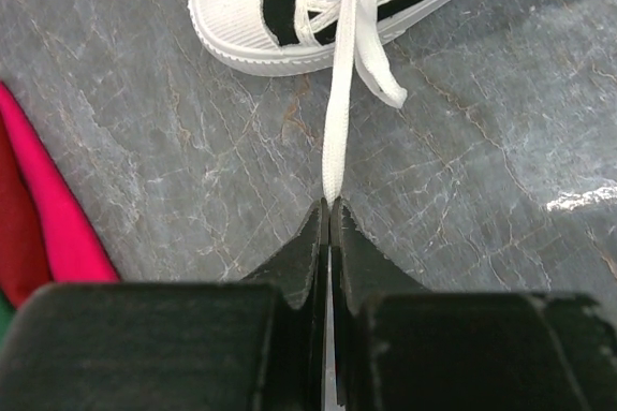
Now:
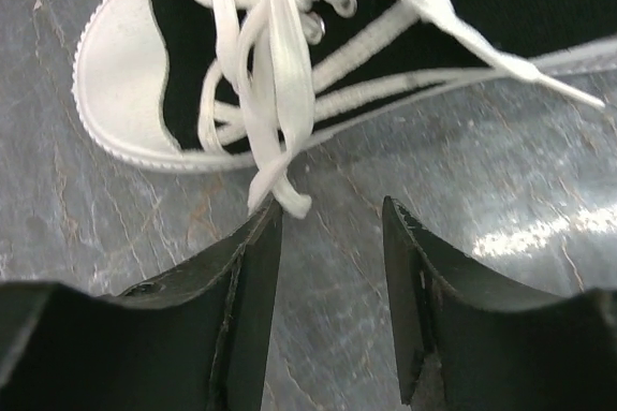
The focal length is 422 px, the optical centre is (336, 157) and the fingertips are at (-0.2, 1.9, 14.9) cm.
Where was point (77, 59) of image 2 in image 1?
out of view
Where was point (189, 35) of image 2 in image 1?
out of view
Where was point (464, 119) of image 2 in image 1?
[525, 6]
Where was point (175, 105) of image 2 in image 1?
[273, 6]
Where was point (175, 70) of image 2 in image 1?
out of view
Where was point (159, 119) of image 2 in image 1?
[260, 19]
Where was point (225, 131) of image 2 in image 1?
[318, 20]
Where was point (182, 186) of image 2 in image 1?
[275, 91]
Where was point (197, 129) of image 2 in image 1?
[294, 22]
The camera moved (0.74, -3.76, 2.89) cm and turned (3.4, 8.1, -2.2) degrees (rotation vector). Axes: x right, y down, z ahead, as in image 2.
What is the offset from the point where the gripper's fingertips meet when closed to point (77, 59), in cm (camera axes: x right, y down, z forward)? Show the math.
In image 1: out of view, so can't triangulate
Estimated depth ≈ 16.4 cm
Right of the camera ≈ -10.2 cm
Down from the camera ≈ -3.9 cm
Offset = (right, down, depth) − fingertips = (-10.2, -3.9, 16.4) − (-0.2, 1.9, 14.9) = (-10.0, -5.8, 1.5) cm
Would closing now pinch that exact spot? no
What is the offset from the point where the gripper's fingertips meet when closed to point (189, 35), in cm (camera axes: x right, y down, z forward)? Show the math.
In image 1: out of view, so can't triangulate
Estimated depth ≈ 15.2 cm
Right of the camera = (x − centre x) × depth ÷ focal length = (189 − 336) × 15.2 ÷ 422 = -5.3 cm
Down from the camera = (y − centre y) × depth ÷ focal length = (35 − 157) × 15.2 ÷ 422 = -4.4 cm
Offset = (right, down, depth) − fingertips = (-5.3, -4.4, 15.2) − (-0.2, 1.9, 14.9) = (-5.1, -6.3, 0.3) cm
Would closing now pinch that exact spot? no
